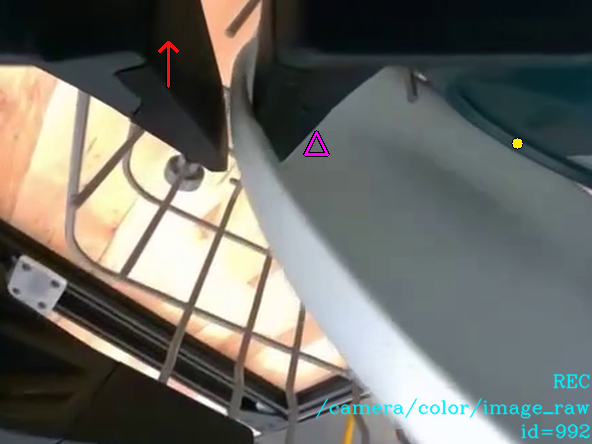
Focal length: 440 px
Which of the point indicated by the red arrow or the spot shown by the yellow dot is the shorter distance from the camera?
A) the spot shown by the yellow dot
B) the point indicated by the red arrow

B)

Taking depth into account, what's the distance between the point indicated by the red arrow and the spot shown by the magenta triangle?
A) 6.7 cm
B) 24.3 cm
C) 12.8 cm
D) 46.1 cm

A)

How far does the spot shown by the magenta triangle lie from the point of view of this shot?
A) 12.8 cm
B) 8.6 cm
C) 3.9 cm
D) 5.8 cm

A)

